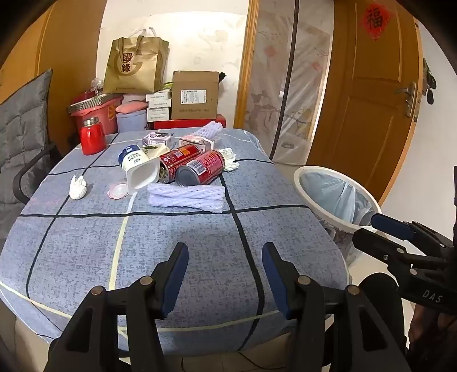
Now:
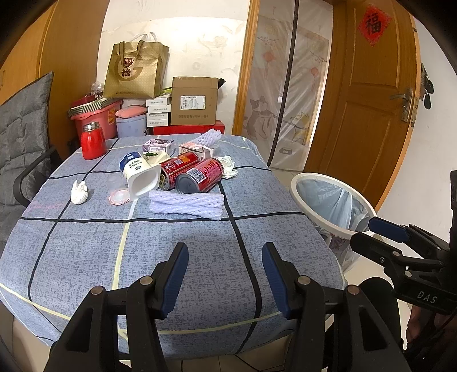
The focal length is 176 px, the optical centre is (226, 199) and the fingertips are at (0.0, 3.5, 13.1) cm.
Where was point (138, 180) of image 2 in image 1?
[136, 173]
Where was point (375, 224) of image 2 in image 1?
[377, 220]
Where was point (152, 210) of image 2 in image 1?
[151, 203]
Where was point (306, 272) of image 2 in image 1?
[311, 267]
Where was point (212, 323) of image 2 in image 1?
[212, 320]
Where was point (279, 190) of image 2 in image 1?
[282, 183]
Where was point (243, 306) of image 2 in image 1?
[245, 302]
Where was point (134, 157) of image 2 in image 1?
[133, 150]
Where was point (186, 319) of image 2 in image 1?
[185, 316]
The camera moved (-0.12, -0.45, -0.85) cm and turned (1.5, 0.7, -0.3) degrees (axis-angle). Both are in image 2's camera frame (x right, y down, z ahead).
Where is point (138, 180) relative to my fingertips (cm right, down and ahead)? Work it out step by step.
In image 1: (136, 173)
Lens distortion: too large to triangulate
Depth by eye ≈ 25.5 cm
Right of the camera ≈ -14.2 cm
Down from the camera ≈ -3.1 cm
From the fingertips = (right, down, depth) - fingertips = (-14.2, -3.1, 25.5) - (0.0, 3.5, 13.1) = (-14.2, -6.6, 12.4) cm
Is that point where the fingertips would close? no
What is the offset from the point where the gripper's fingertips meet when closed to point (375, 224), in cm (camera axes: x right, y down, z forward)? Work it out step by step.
In image 1: (377, 220)
Lens distortion: too large to triangulate
Depth by eye ≈ 15.4 cm
Right of the camera ≈ 17.9 cm
Down from the camera ≈ 2.9 cm
From the fingertips = (right, down, depth) - fingertips = (17.9, 2.9, 15.4) - (0.0, 3.5, 13.1) = (17.9, -0.6, 2.3) cm
Is that point where the fingertips would close? no
